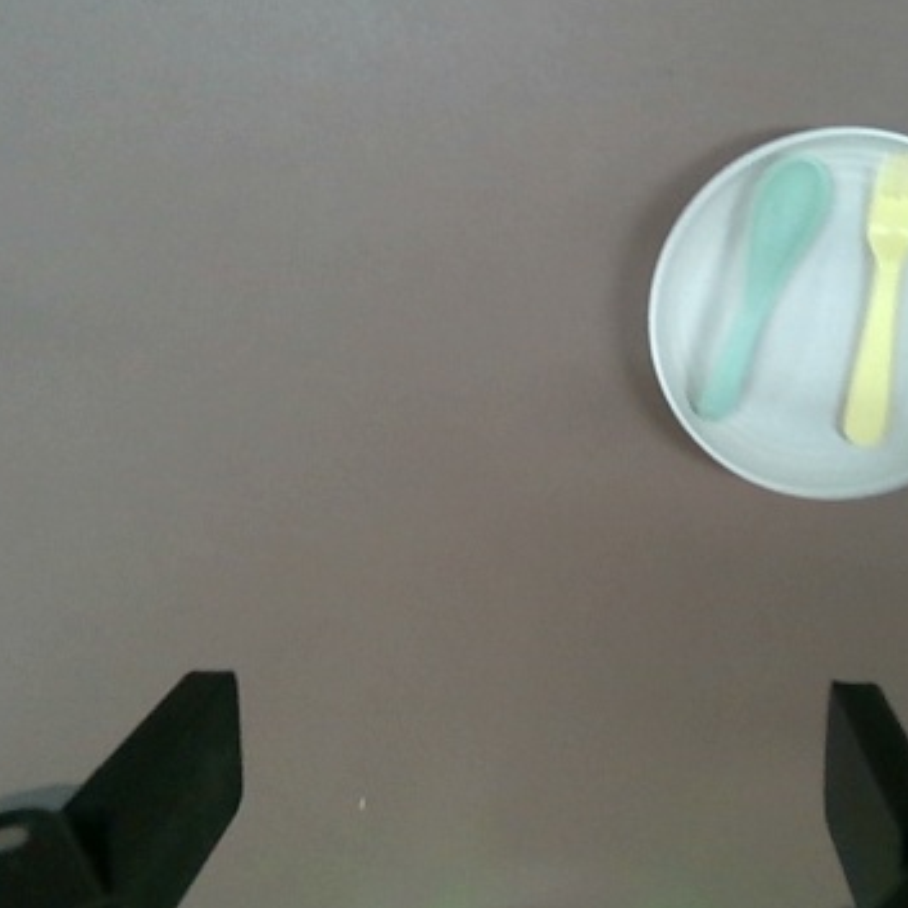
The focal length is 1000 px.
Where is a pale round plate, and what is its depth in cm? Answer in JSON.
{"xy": [821, 433], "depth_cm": 56.4}
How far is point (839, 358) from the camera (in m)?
0.55
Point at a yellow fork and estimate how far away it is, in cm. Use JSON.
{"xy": [880, 333], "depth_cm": 54.3}
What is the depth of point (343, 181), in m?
0.54
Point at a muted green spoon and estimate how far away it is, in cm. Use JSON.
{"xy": [752, 286], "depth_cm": 54.1}
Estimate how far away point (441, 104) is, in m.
0.53
